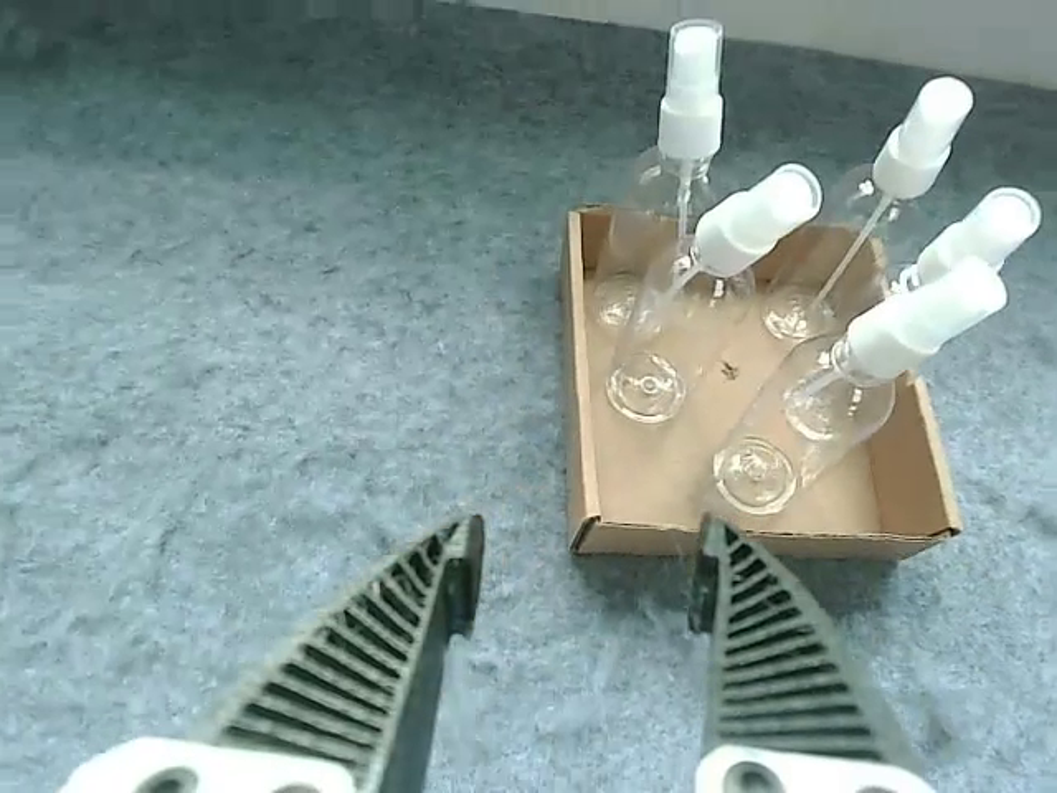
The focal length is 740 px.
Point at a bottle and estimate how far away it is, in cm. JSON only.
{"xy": [669, 342], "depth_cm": 30.2}
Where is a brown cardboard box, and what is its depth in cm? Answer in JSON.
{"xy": [882, 504], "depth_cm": 33.7}
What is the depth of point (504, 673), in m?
0.288
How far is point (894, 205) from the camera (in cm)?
29.6
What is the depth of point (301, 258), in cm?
36.4
